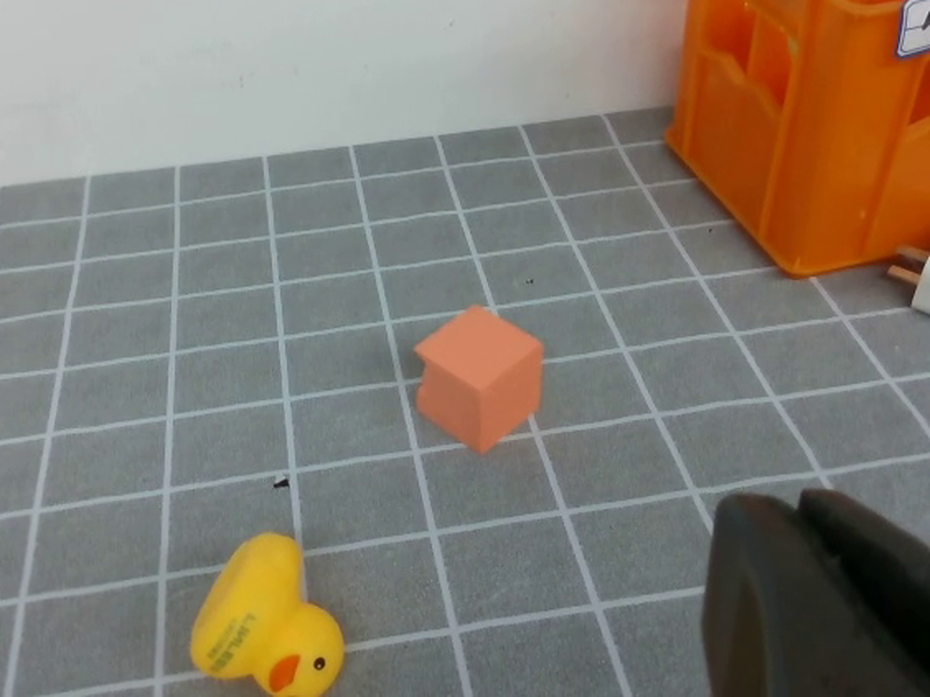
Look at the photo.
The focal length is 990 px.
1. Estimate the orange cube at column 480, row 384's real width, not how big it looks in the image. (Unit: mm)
54 millimeters
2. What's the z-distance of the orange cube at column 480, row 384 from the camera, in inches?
14.6 inches
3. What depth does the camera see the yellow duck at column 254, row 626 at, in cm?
30.0 centimeters
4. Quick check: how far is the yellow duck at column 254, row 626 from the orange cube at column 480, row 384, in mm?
123 millimeters
